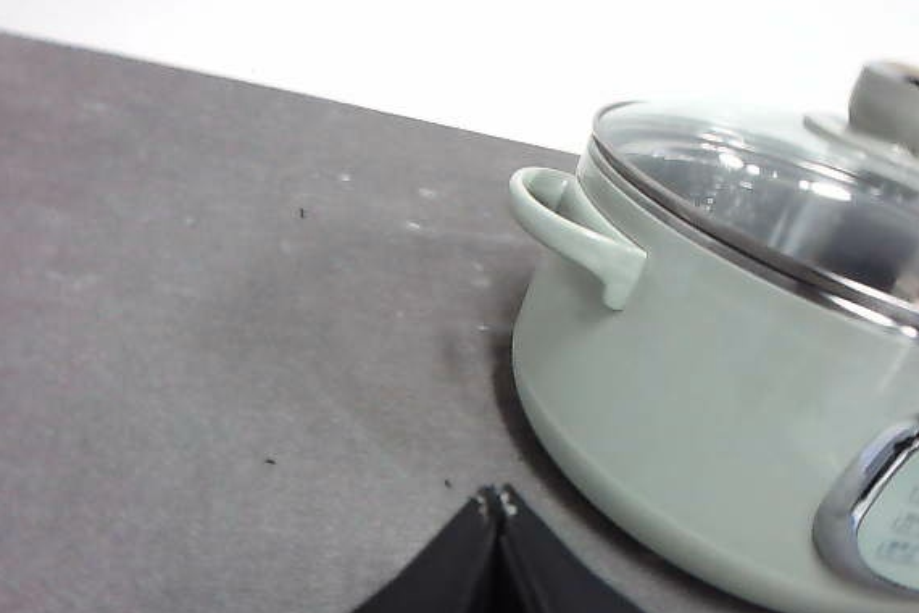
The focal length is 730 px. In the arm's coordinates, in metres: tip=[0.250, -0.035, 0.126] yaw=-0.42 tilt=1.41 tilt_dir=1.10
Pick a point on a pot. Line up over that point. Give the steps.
Pot: at (742, 412)
Where the gripper would land: below the image
Gap right in the image ~ 0.093 m
Gap up in the image ~ 0.101 m
Image right, in the arm's axes = (cos(yaw), sin(yaw)) = (cos(-0.42), sin(-0.42)) = (0.913, -0.408)
Image up, in the arm's axes = (-sin(yaw), cos(yaw)) = (0.408, 0.913)
Move = gap right * image right + gap up * image up = 0.093 * (0.913, -0.408) + 0.101 * (0.408, 0.913) = (0.126, 0.054) m
Goal = tip + move = (0.250, -0.035) + (0.126, 0.054) = (0.376, 0.019) m
Distance to move = sqrt(0.126**2 + 0.054**2) = 0.137 m
Lined up to begin with (within 0.02 m)? 0.137 >= 0.02, so no
